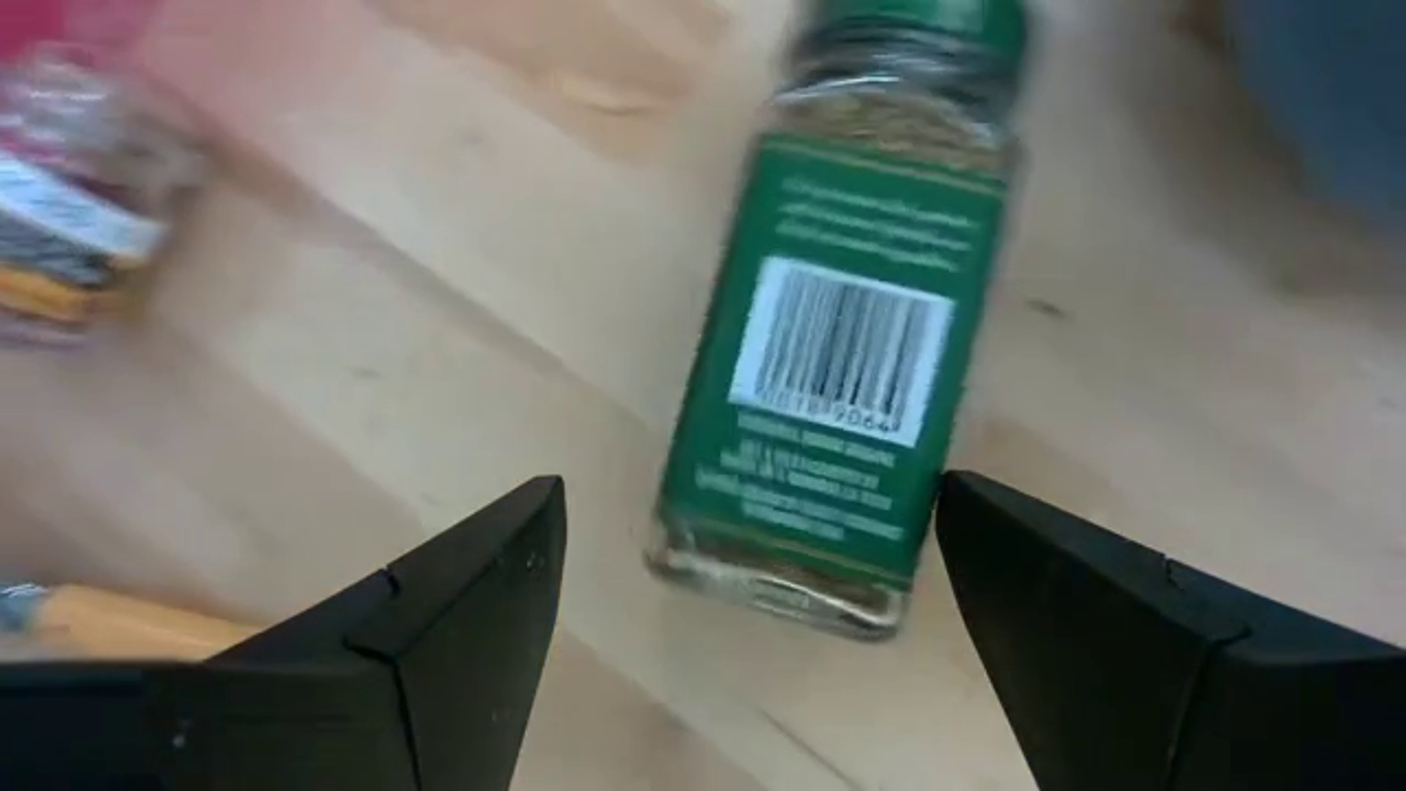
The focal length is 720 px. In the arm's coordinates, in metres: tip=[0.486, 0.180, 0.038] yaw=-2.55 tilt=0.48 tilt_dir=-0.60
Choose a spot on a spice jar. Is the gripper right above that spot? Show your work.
Spice jar: at (813, 436)
Spot straight below the gripper: (768, 512)
Error right in the picture ≈ 0.008 m
Error up in the picture ≈ 0.012 m
Picture right, in the arm's axes = (cos(yaw), sin(yaw)) = (cos(-2.55), sin(-2.55)) = (-0.830, -0.558)
Picture up, in the arm's axes = (-sin(yaw), cos(yaw)) = (0.558, -0.830)
Move = error right · picture right + error up · picture up = 0.008 · (-0.830, -0.558) + 0.012 · (0.558, -0.830) = (0.000, -0.014) m
Goal = tip + move = (0.486, 0.180) + (0.000, -0.014) = (0.486, 0.166) m
Length of the move = √(0.000² + (-0.014)²) = 0.014 m
Lined up (within 0.02 m)? 0.014 < 0.02, so yes
